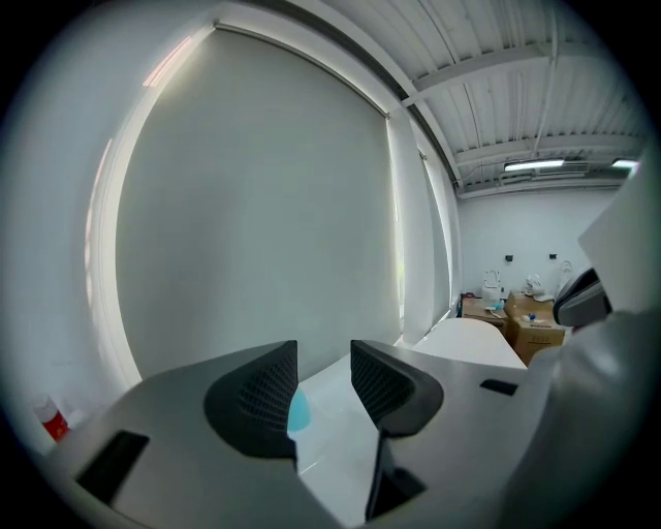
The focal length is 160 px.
Query: Find the depth of the surface at [271, 238]. A rough figure will do.
Result: Approx. 49 centimeters
Query: How distant is the surface at [255, 137] from the surface at [370, 286]? A rough figure will do.
Result: Approx. 89 centimeters
Query: Please tell me the depth of the surface at [253, 156] as seen from the camera. A rough figure will do.
Result: Approx. 44 centimeters
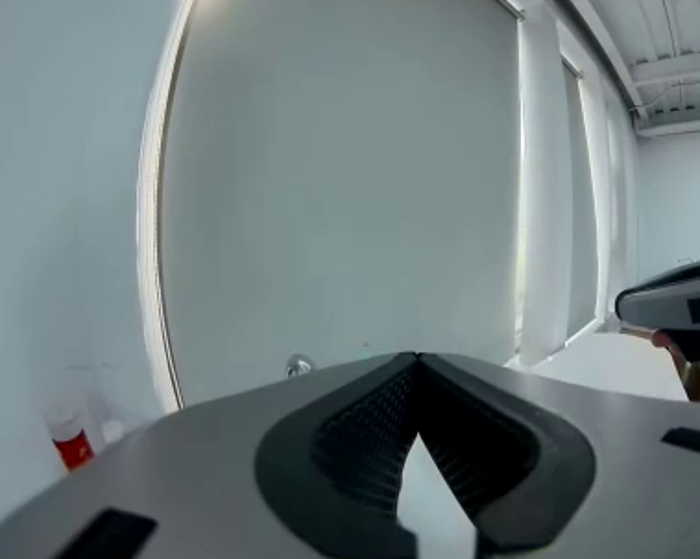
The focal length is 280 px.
Query: Find the depth of the surface at [625, 17]. A rough figure will do.
Result: Approx. 78 centimeters
Query: How distant is the surface at [625, 17] from the surface at [301, 366]? A rough figure will do.
Result: Approx. 285 centimeters
Query: Please tell me the depth of the surface at [301, 366] as seen from the camera. A rough figure will do.
Result: Approx. 48 centimeters
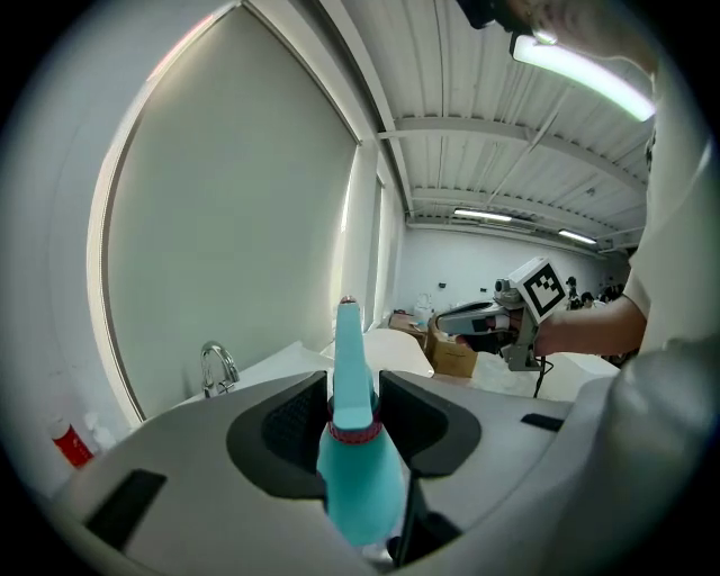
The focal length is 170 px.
Query: Find the depth of the surface at [305, 295]. A rough figure will do.
Result: Approx. 111 centimeters
Query: How distant is the surface at [424, 137] from the surface at [260, 284]? A rough figure will do.
Result: Approx. 230 centimeters
Query: Please tell me the depth of the surface at [488, 286] as seen from the camera. A rough figure will do.
Result: Approx. 357 centimeters
